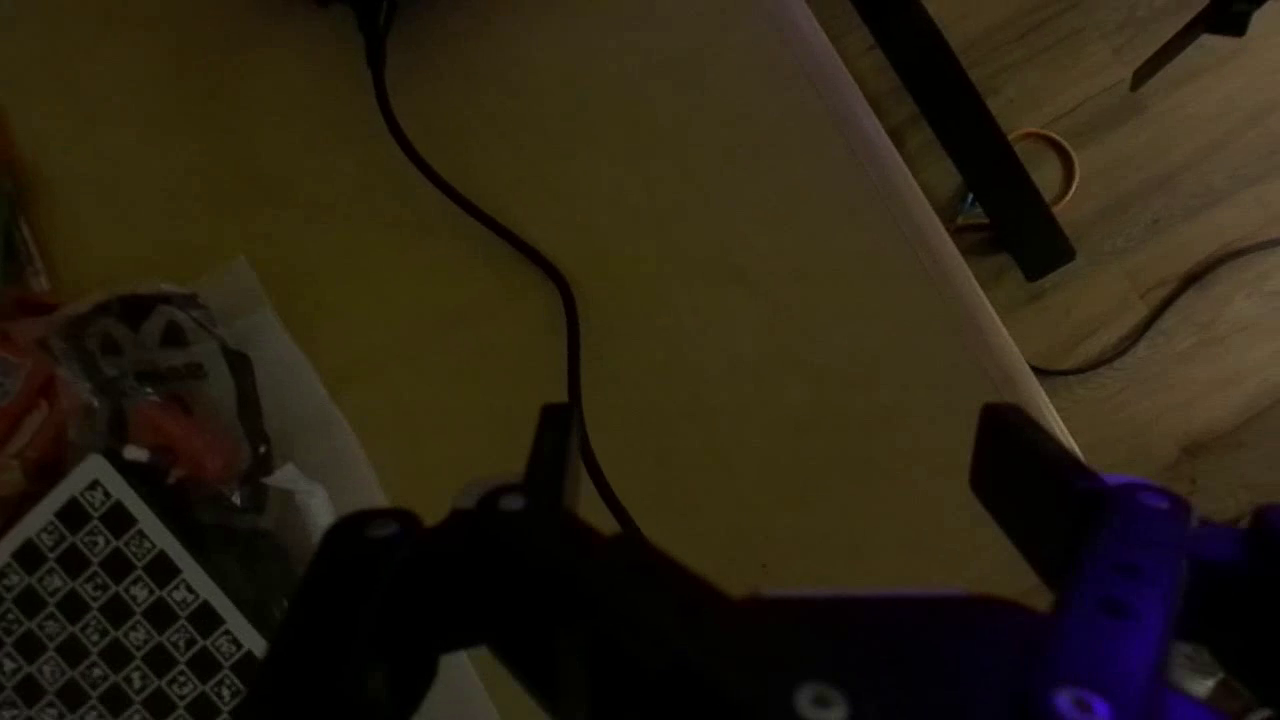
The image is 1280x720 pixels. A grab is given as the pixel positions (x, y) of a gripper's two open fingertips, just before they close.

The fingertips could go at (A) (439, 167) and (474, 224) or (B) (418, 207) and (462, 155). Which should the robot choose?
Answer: B

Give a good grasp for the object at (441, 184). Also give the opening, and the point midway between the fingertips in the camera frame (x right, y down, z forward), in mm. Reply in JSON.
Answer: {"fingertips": [[430, 201], [459, 169]], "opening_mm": 28, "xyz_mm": [-130, -115, 479]}

